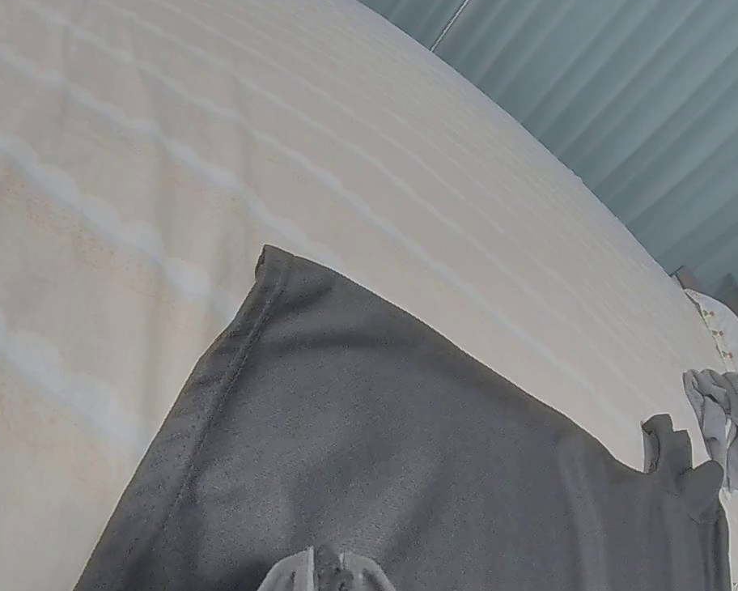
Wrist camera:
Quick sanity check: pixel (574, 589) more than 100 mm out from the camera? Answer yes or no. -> Yes.
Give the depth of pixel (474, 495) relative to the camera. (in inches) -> 8.0 in.
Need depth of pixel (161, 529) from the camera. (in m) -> 0.114 m.
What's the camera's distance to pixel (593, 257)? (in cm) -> 67.7 cm.
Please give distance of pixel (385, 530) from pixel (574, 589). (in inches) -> 5.6 in.
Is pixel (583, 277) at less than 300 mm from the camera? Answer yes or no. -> No.
